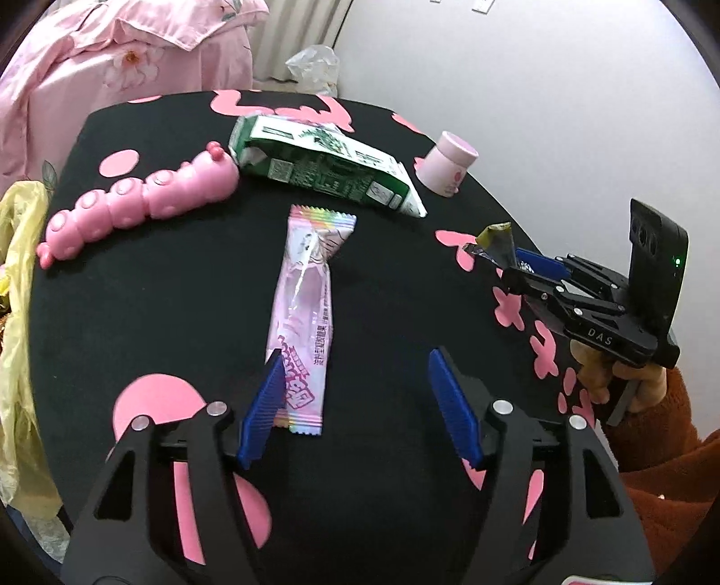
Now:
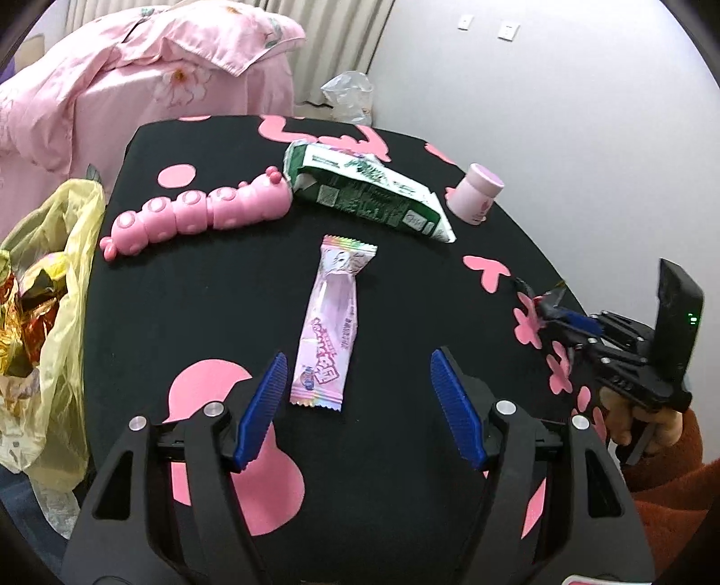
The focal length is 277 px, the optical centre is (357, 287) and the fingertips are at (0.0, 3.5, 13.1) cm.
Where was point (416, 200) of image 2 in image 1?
[381, 171]
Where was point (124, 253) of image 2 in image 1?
[60, 258]
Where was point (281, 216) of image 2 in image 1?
[226, 197]
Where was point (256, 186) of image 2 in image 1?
[197, 165]
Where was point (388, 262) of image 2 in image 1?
[356, 243]
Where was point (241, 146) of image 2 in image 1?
[192, 125]
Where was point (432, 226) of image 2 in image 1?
[400, 199]
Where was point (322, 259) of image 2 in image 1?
[287, 243]
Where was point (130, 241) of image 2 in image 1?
[64, 245]
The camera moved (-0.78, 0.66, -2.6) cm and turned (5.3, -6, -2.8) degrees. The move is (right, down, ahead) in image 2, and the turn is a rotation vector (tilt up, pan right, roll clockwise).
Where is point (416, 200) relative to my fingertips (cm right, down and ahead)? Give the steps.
Match in image 1: (381, 171)
Lens distortion: small
Without the rotation = (381, 171) rotated by (-5.3, 6, 2.8) degrees = (414, 201)
Parallax in x = 414 − 416 = -2 px, too small to triangulate
Depth by eye ≈ 23.3 cm
Right of the camera ≈ 5.2 cm
Down from the camera ≈ -7.7 cm
From the fingertips = (right, down, depth) − fingertips = (5.2, -7.7, 23.3) − (0.0, 3.5, 13.1) = (5.2, -11.2, 10.2) cm
Is that point where the fingertips would close? no
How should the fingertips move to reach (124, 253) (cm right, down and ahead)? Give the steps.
Match in image 1: (60, 258)
Lens distortion: too large to triangulate
Depth by eye ≈ 13.1 cm
Right of the camera ≈ -15.0 cm
Down from the camera ≈ -2.3 cm
From the fingertips = (right, down, depth) − fingertips = (-15.0, -2.3, 13.1) − (0.0, 3.5, 13.1) = (-15.0, -5.8, 0.0) cm
Is that point where the fingertips would close? no
